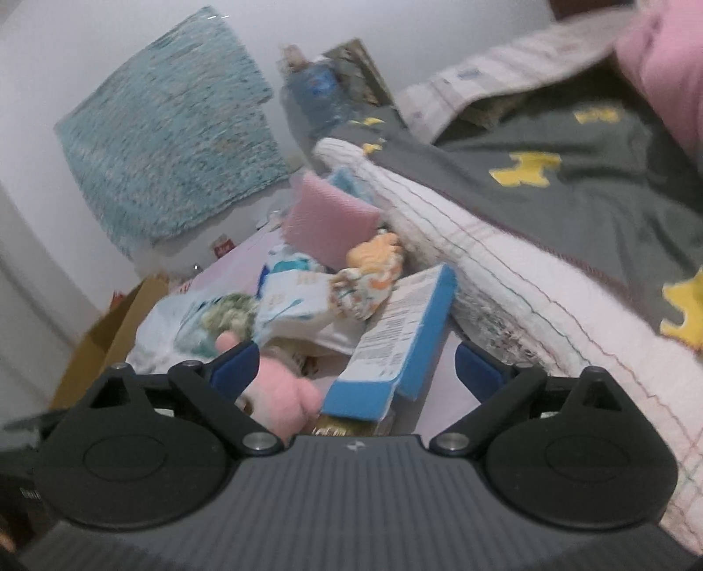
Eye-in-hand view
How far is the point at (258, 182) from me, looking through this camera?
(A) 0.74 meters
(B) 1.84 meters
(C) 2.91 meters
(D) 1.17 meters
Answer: (B)
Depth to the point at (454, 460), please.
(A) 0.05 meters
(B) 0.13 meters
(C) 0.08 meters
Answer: (A)
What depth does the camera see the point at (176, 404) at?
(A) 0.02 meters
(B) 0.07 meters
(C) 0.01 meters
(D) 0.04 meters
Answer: (B)
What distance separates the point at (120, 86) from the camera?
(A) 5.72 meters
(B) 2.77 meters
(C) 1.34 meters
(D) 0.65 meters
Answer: (C)
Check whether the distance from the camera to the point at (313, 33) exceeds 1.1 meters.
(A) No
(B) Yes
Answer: (B)
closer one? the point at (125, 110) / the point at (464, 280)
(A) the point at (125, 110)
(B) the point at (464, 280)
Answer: (B)
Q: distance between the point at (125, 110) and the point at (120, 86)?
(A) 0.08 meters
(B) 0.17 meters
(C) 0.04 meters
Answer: (B)
